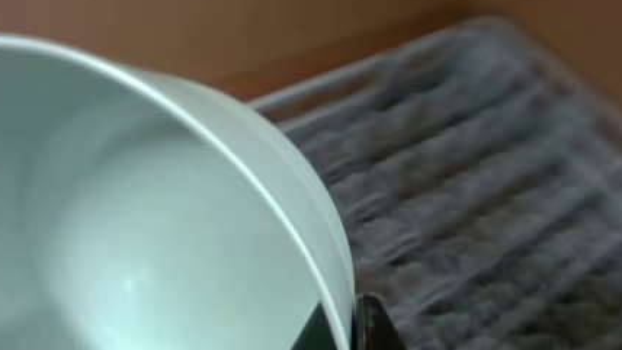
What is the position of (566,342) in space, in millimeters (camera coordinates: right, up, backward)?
(217, -142, -391)

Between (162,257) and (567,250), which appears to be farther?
(567,250)

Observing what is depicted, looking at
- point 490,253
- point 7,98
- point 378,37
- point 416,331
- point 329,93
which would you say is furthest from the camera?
point 378,37

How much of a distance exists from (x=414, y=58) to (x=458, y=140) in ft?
0.338

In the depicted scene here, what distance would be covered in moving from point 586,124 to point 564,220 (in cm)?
12.5

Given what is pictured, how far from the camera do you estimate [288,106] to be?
1.539 feet

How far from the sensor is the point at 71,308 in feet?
0.424

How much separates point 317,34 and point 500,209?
1.049ft

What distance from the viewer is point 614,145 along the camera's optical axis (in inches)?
19.57

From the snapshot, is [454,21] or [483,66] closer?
[483,66]

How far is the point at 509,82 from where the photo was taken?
1.767ft

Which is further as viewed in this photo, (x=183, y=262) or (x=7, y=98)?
(x=183, y=262)

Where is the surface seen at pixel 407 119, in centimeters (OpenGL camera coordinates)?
(10.5, 6.0, -49.9)

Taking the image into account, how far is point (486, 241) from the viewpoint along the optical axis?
44.1 centimetres

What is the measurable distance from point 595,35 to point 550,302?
1.105 ft

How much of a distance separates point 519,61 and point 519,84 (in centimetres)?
2.8

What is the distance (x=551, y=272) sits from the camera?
42.7cm

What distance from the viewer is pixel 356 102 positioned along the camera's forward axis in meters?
0.492

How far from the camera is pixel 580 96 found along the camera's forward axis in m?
0.516

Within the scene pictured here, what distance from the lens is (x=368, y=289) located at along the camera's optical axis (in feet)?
1.355

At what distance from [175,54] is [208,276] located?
0.441 m

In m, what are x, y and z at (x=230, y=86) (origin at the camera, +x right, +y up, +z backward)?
(-0.100, 0.112, -0.596)

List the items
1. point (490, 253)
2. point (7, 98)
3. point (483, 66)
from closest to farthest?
point (7, 98)
point (490, 253)
point (483, 66)
